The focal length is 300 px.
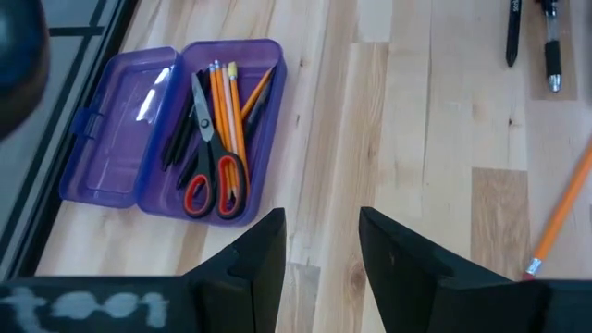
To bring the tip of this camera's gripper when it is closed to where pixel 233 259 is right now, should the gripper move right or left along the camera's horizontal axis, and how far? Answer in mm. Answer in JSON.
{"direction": "left", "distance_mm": 25}

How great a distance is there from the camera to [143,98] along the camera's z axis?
1.345 ft

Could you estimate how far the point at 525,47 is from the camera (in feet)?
1.006

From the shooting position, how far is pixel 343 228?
297mm

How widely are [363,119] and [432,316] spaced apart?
0.282 metres

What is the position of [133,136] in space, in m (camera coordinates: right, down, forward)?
(-0.218, -0.044, 0.395)

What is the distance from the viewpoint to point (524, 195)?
26.7 centimetres

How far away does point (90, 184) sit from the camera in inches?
15.33

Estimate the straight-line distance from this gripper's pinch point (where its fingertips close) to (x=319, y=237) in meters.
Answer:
0.197

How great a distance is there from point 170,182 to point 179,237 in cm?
6.6

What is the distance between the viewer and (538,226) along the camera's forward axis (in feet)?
0.845

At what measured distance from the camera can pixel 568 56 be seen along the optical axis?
0.293 meters

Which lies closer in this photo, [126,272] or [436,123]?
[436,123]

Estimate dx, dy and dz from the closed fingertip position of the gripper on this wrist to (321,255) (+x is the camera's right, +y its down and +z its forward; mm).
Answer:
(13, 66, 185)

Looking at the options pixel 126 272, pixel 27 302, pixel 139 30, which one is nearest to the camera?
pixel 27 302

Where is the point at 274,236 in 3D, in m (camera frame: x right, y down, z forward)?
(-0.006, 0.018, 0.081)

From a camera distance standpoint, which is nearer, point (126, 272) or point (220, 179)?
point (220, 179)

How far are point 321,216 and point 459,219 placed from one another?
0.129 metres

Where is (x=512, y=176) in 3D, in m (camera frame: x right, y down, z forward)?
(0.199, 0.006, 0.274)

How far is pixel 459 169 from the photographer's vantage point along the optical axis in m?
0.287

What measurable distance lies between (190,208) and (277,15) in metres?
0.277

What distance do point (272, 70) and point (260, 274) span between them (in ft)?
1.085

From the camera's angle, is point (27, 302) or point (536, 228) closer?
point (27, 302)

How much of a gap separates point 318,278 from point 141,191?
217 mm

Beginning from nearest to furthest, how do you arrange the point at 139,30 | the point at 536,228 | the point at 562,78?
1. the point at 536,228
2. the point at 562,78
3. the point at 139,30

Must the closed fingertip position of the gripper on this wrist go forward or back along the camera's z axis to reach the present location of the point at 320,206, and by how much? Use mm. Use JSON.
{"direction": "forward", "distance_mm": 200}

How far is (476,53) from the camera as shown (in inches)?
12.52
